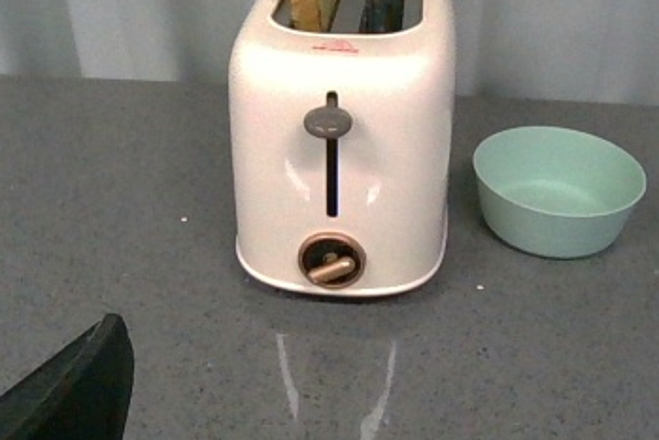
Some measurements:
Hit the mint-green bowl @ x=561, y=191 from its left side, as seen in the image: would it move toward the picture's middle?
no

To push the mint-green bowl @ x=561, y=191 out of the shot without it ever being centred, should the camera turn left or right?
left

